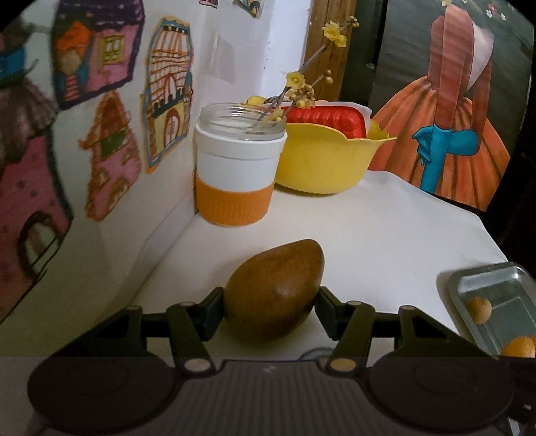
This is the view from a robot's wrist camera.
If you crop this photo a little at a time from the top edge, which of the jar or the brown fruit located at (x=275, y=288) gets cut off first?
the jar
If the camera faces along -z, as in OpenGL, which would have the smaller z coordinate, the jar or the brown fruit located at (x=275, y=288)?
the jar
